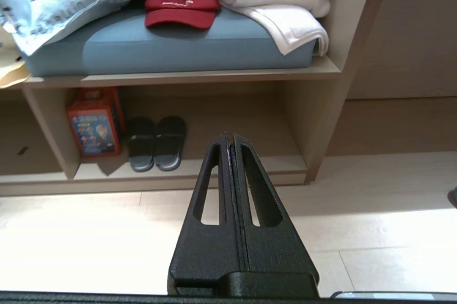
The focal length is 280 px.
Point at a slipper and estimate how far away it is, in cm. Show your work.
Pixel: (169, 134)
Edges: (155, 141), (183, 145)
Span in pixels = sqrt((183 - 155)**2 + (145 - 141)**2) = 28 px
Real span ~ 10.1 cm
Depth = focal length * real span / span in pixels = 280 * 10.1 / 28 = 101.0 cm
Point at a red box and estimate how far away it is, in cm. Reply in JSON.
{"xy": [94, 112], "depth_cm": 86.2}
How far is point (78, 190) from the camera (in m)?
0.94
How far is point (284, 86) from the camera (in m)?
1.11
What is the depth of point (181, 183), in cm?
94.0
